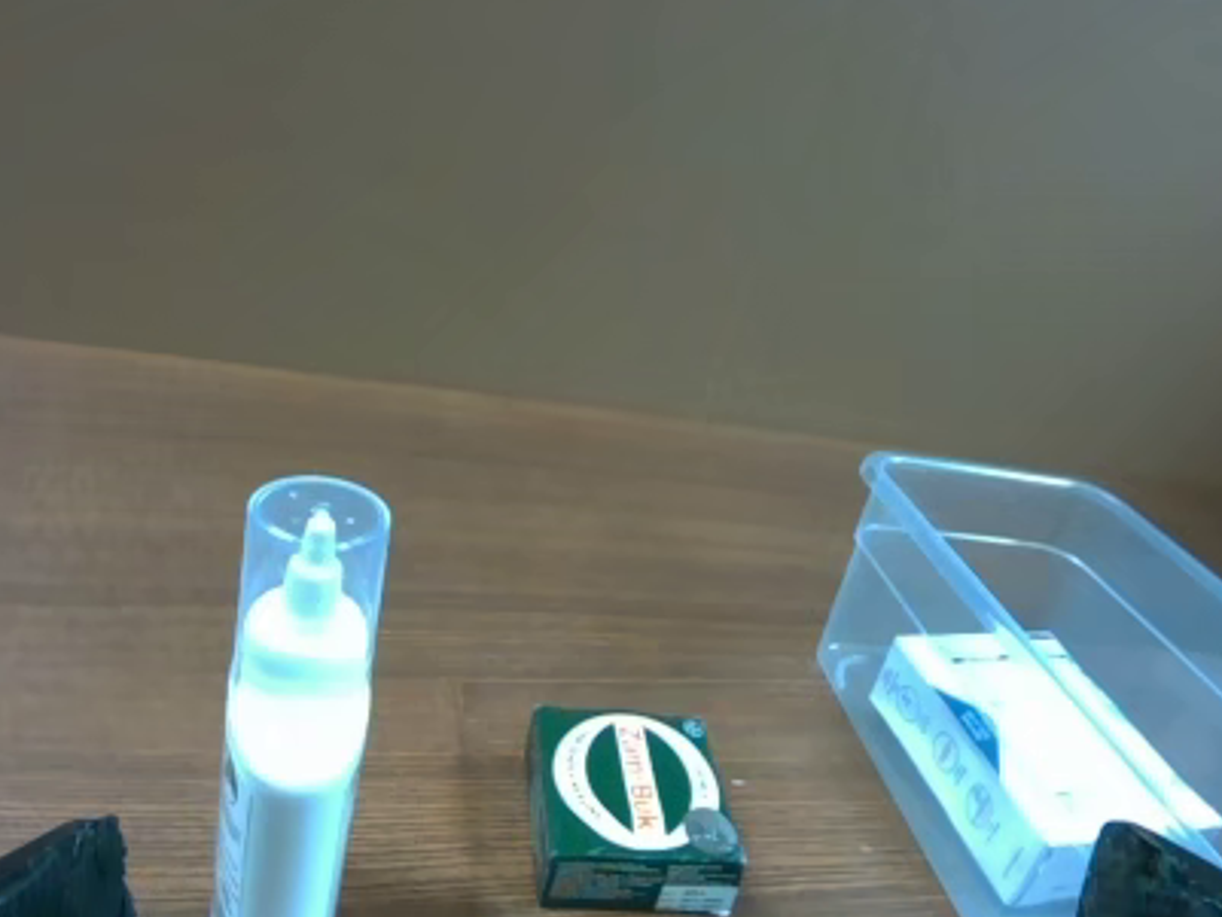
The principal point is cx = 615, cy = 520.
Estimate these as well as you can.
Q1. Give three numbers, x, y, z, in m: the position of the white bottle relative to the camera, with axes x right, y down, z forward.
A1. [-0.060, 0.000, 0.203]

